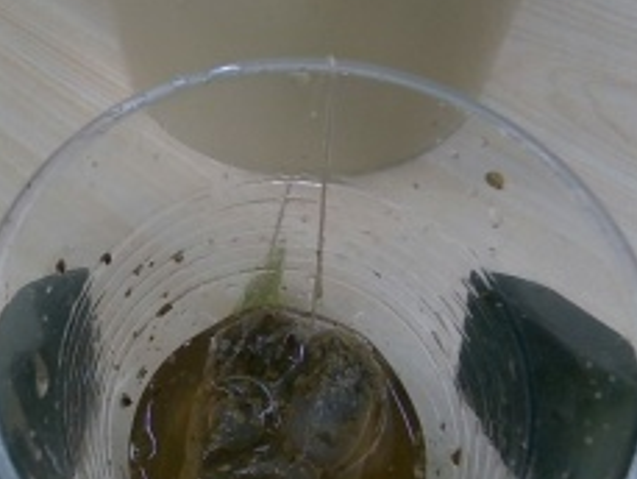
Operator: How far is point 34,54 from me, looking through this camera in inches? Roughly is fine. Number only.
Robot: 9
Operator: Find the depth of point 368,59. (in inches) Roughly is fine. Number only.
Robot: 6
Operator: what depth is point 198,20 at
(in inches) Roughly is fine. Number only.
Robot: 6
Operator: Estimate the distance from the camera to point 193,65. (in inches) Roughly is fine. Number only.
Robot: 7
Operator: What's the distance to point 557,98 from the camera position in inches? Roughly is fine. Number only.
Robot: 9
Operator: What's the distance from my viewpoint to point 23,15 in inches? Roughly is fine. Number only.
Robot: 9
Operator: Range to point 599,174 in inches? Roughly is fine. Number only.
Robot: 8
